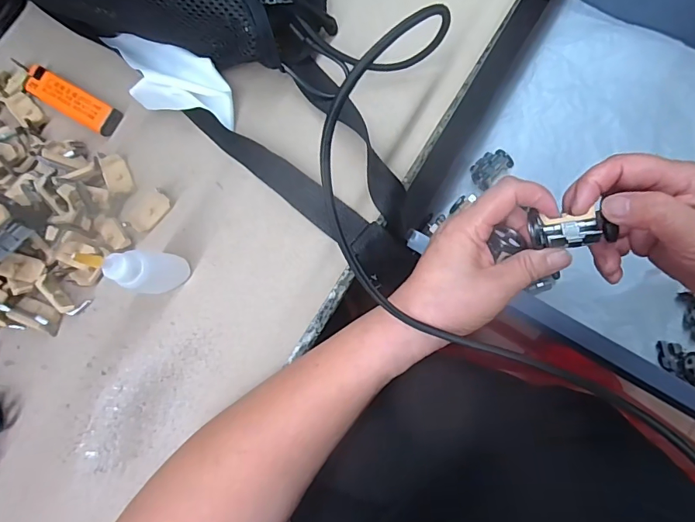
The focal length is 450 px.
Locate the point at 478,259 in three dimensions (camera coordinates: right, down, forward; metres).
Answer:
(0.080, -0.001, 0.270)

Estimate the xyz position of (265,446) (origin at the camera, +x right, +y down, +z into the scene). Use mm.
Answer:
(-45, 103, 256)

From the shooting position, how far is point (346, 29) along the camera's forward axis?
0.33 metres

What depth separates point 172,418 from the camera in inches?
12.73

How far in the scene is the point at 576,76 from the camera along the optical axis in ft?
1.81

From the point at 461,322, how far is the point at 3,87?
0.40 meters

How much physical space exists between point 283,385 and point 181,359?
0.303ft

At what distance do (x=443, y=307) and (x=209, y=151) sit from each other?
0.21 meters

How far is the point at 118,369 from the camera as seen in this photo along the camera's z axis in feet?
1.08

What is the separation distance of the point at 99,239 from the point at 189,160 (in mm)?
89

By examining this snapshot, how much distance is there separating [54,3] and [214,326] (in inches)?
10.24

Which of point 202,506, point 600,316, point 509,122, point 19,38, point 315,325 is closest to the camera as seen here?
point 202,506

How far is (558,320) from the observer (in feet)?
1.43

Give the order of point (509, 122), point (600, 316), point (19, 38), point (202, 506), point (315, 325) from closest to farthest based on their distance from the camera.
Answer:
point (202, 506)
point (315, 325)
point (19, 38)
point (600, 316)
point (509, 122)

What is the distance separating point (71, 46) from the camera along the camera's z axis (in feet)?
1.18

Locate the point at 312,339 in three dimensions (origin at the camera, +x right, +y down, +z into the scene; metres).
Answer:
(-0.024, 0.054, 0.314)

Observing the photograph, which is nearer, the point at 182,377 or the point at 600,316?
the point at 182,377

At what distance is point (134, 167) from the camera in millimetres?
342

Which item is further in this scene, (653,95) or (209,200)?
(653,95)

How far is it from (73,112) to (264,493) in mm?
305

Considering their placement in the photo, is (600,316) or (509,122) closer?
(600,316)

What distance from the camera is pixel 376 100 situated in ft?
1.05

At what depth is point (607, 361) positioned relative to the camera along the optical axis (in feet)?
1.37
